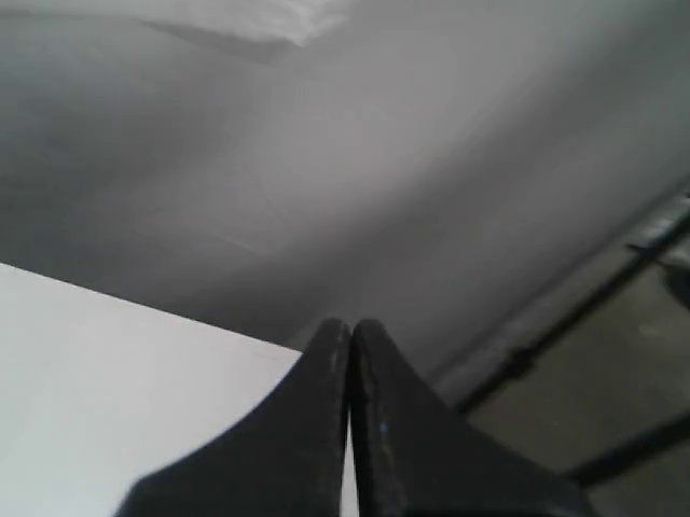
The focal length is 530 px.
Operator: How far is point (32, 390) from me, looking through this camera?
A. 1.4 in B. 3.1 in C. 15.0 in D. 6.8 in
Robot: C
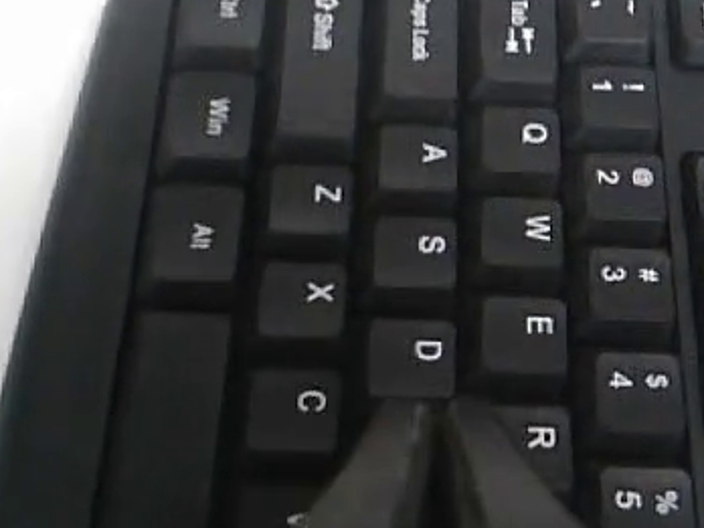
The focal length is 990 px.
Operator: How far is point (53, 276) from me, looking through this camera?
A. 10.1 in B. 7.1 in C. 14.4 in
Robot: B
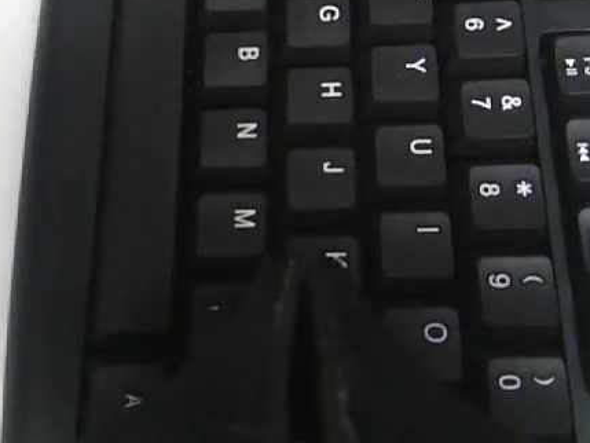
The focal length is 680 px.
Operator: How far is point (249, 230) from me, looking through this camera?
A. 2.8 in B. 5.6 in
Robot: B
